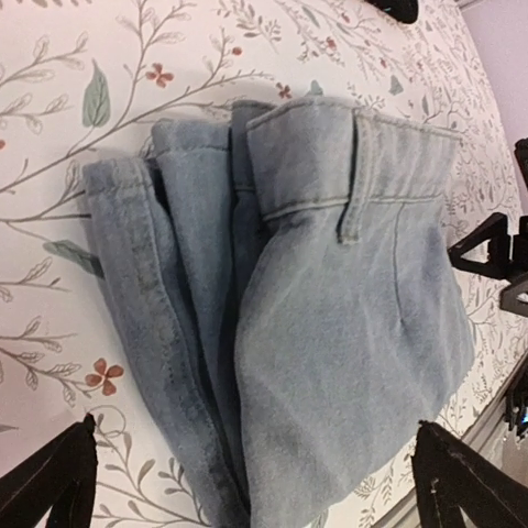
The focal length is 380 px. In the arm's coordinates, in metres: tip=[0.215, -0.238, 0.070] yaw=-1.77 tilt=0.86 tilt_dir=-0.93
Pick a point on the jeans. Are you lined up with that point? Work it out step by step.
Jeans: at (273, 255)
Where the gripper would land, going straight down: (163, 406)
Gap right in the image ≈ 0.027 m
Gap up in the image ≈ 0.058 m
Image right, in the arm's axes = (cos(yaw), sin(yaw)) = (cos(-1.77), sin(-1.77)) = (-0.198, -0.980)
Image up, in the arm's axes = (-sin(yaw), cos(yaw)) = (0.980, -0.198)
Move = gap right × image right + gap up × image up = 0.027 × (-0.198, -0.980) + 0.058 × (0.980, -0.198) = (0.051, -0.038) m
New position = tip + move = (0.215, -0.238) + (0.051, -0.038) = (0.266, -0.276) m
Length of the move = √(0.051² + (-0.038)²) = 0.064 m
Lined up (within 0.02 m)? 0.064 ≥ 0.02, so no
